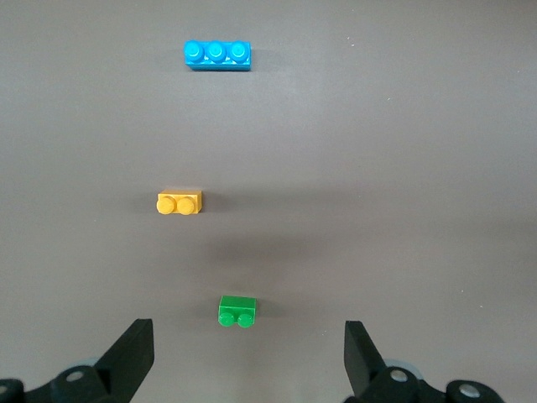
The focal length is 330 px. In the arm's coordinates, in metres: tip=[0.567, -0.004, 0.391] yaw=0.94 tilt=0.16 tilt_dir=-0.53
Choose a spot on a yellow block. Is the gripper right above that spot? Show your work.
Yellow block: at (174, 201)
Where the gripper would land: (260, 183)
Offset right in the picture: about -0.133 m
Offset up in the picture: about -0.016 m
Picture right, in the arm's axes = (cos(yaw), sin(yaw)) = (cos(0.94), sin(0.94)) = (0.590, 0.808)
Picture up, in the arm's axes = (-sin(yaw), cos(yaw)) = (-0.808, 0.590)
Move = offset right * picture right + offset up * picture up = -0.133 * (0.590, 0.808) + (-0.016) * (-0.808, 0.590) = (-0.066, -0.117) m
Target = tip + move = (0.567, -0.004) + (-0.066, -0.117) = (0.501, -0.121) m
Length of the move = sqrt((-0.066)^2 + (-0.117)^2) = 0.134 m
Lined up (within 0.02 m)? 0.134 >= 0.02, so no
